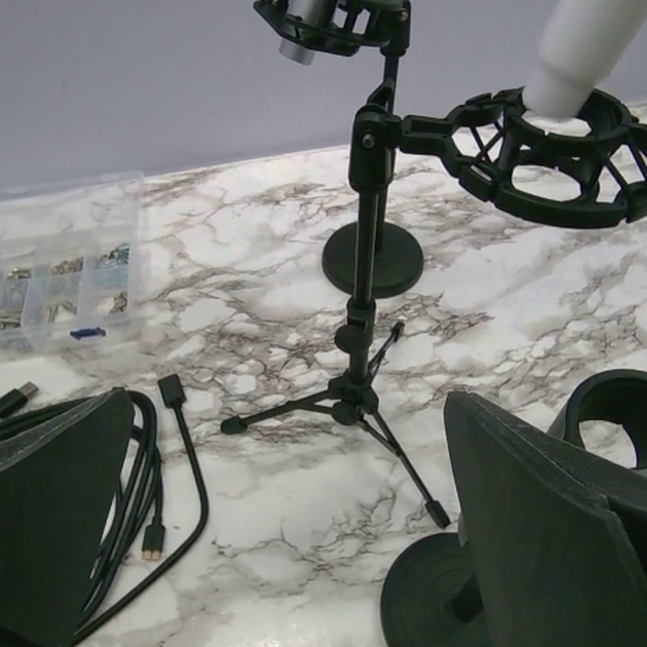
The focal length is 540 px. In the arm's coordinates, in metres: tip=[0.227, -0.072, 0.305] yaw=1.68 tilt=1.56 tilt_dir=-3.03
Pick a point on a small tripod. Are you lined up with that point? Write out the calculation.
Small tripod: pixel (373, 145)
Spot straight below the gripper: (312, 632)
Error right in the image ≈ 0.034 m
Error up in the image ≈ 0.153 m
Image right, in the arm's axes = (cos(yaw), sin(yaw)) = (cos(1.68), sin(1.68)) = (-0.109, 0.994)
Image up, in the arm's axes = (-sin(yaw), cos(yaw)) = (-0.994, -0.109)
Move = error right × image right + error up × image up = 0.034 × (-0.109, 0.994) + 0.153 × (-0.994, -0.109) = (-0.156, 0.017) m
New position = tip + move = (0.227, -0.072) + (-0.156, 0.017) = (0.071, -0.055) m
Length of the move = √((-0.156)² + 0.017²) = 0.157 m
Lined up (within 0.02 m)? 0.157 ≥ 0.02, so no
